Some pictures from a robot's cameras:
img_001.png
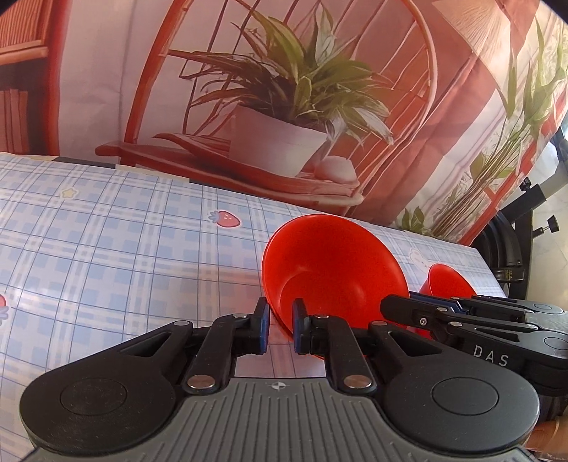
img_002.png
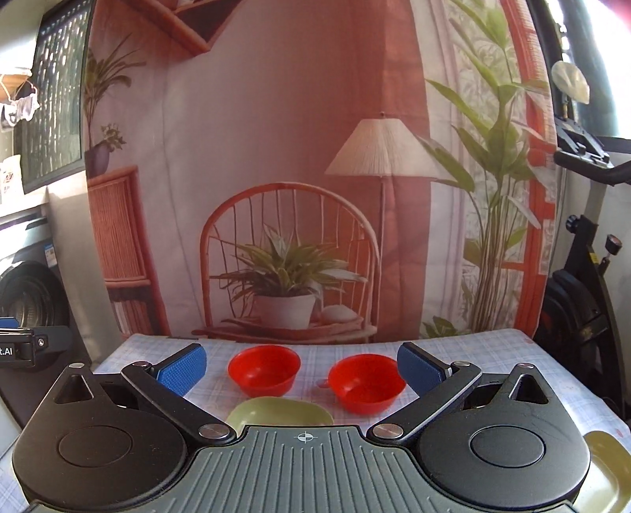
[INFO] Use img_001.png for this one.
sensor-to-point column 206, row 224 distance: 24 centimetres
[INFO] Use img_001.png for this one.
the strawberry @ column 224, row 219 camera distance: 26 centimetres
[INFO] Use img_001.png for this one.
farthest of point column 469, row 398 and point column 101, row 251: point column 101, row 251
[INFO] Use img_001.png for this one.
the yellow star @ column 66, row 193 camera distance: 19 centimetres
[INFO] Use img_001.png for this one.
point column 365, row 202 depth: 51 centimetres
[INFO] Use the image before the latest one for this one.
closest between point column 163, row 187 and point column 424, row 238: point column 163, row 187
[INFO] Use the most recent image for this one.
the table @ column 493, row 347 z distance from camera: 50 centimetres
